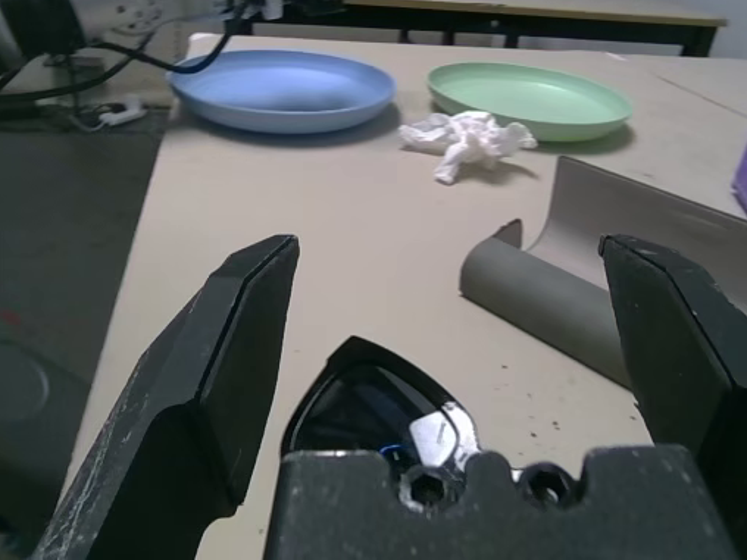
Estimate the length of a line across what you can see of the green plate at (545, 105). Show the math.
Real size ≈ 18.2 cm
Opposite edges: (429, 85), (626, 119)
Size in pixels = √((626 - 429)² + (119 - 85)²) = 200 px
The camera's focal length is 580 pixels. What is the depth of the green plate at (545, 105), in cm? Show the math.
Distance from the camera = focal length · real size / size in pixels = 580 · 18.2 / 200 = 52.8 cm
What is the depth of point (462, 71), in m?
0.598
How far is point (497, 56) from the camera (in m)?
0.764
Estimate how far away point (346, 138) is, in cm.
44.2
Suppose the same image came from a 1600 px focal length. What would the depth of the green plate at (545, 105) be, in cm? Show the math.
Distance from the camera = focal length · real size / size in pixels = 1600 · 18.2 / 200 = 145.6 cm
